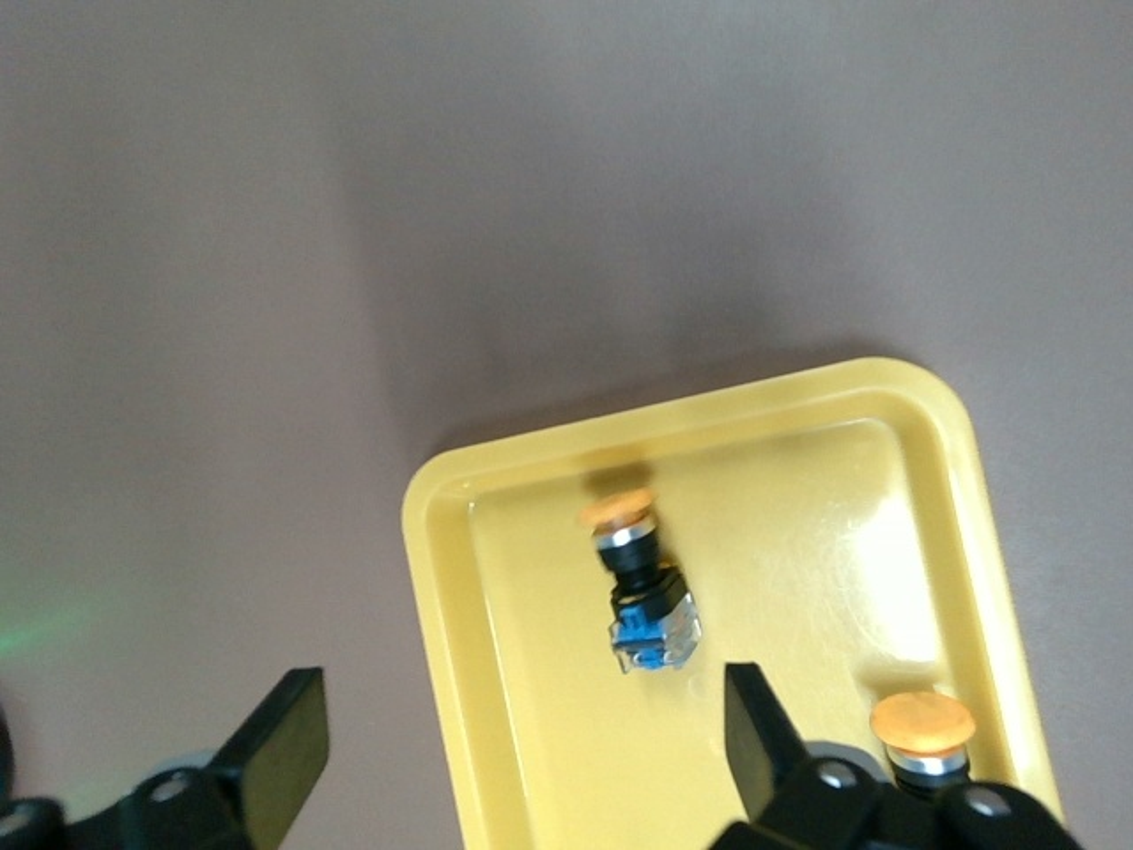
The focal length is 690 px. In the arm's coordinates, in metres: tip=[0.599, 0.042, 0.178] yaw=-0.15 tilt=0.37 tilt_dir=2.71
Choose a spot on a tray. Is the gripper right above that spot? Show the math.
Tray: pixel (815, 514)
Where the gripper would land: (674, 545)
Error right in the picture ≈ 0.065 m
Error up in the picture ≈ 0.018 m
Picture right, in the arm's axes = (cos(yaw), sin(yaw)) = (cos(-0.15), sin(-0.15)) = (0.989, -0.149)
Picture up, in the arm's axes = (-sin(yaw), cos(yaw)) = (0.149, 0.989)
Move = error right * picture right + error up * picture up = 0.065 * (0.989, -0.149) + 0.018 * (0.149, 0.989) = (0.067, 0.008) m
Target = tip + move = (0.599, 0.042) + (0.067, 0.008) = (0.666, 0.050) m
Length of the move = sqrt(0.067^2 + 0.008^2) = 0.067 m
Lined up (within 0.02 m)? 0.067 >= 0.02, so no
